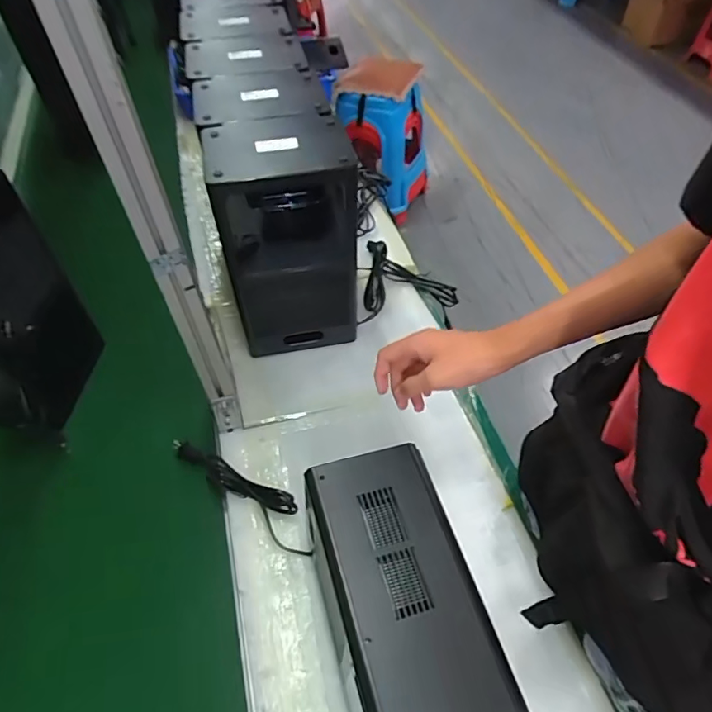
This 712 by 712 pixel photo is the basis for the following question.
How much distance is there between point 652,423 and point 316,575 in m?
0.491

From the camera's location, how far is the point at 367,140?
2.050 m

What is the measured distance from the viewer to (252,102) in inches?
29.27

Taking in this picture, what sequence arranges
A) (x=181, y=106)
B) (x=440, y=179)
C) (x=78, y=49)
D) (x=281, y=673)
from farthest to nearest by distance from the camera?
(x=440, y=179), (x=181, y=106), (x=281, y=673), (x=78, y=49)

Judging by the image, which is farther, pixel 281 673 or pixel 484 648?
pixel 281 673

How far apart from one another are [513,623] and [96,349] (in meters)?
0.788

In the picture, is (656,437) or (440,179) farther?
(440,179)

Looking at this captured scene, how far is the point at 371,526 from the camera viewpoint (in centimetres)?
52.3

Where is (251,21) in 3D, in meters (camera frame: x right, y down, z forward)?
(-0.188, -0.602, 0.914)

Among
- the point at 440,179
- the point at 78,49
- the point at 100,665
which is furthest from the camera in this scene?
the point at 440,179

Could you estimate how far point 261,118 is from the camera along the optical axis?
71.3 centimetres

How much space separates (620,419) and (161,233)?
0.493 metres

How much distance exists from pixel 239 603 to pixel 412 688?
0.303m

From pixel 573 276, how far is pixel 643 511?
7.362 feet

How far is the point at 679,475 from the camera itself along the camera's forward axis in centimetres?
33.0

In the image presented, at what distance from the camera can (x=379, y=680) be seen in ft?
1.455

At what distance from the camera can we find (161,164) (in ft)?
3.818

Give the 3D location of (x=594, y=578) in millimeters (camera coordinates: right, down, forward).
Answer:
(193, 180, 412)

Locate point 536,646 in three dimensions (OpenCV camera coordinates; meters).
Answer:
(0.227, 0.365, 0.639)

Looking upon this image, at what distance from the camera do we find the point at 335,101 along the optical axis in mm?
1934

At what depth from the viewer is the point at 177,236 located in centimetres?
57.1

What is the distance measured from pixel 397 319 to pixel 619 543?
2.017 feet

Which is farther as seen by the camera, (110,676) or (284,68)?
(110,676)
